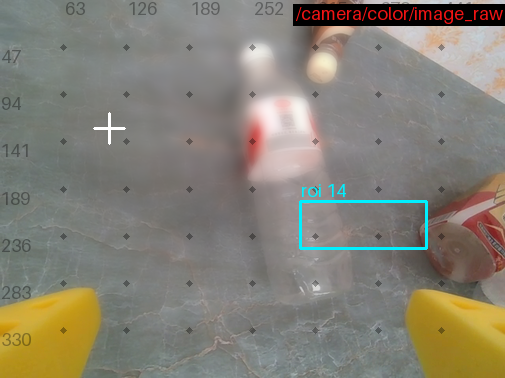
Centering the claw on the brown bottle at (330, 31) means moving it 0.086 meters right and 0.081 meters up.
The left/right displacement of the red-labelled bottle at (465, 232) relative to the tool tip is 0.199 meters right.
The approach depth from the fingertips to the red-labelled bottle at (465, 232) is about 0.175 meters.
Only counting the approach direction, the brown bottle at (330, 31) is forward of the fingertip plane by 0.320 meters.
